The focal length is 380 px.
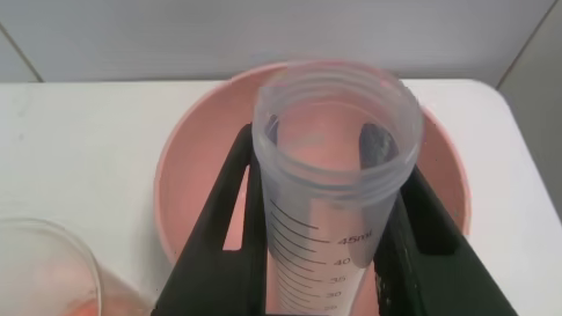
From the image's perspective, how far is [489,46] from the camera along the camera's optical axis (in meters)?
0.289

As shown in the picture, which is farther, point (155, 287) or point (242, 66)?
point (242, 66)

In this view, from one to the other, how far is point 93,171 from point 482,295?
0.263m

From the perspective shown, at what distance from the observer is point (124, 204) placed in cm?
25.5

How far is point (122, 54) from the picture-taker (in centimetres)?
29.0

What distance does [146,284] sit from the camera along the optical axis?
226 millimetres

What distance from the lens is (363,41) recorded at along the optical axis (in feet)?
0.929

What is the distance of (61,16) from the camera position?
261mm

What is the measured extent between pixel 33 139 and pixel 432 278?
0.305 metres

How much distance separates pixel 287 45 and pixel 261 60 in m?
0.025

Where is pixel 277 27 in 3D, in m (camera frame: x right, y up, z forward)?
(-0.002, 0.095, 0.270)

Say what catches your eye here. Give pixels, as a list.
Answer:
- clear graduated test tube (328, 195)

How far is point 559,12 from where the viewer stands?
0.865 ft

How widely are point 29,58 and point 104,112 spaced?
0.071 m

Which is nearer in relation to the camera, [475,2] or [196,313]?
[196,313]

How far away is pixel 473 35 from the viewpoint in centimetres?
28.0

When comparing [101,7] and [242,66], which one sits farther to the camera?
[242,66]

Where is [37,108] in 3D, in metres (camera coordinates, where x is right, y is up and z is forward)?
(-0.195, 0.040, 0.300)
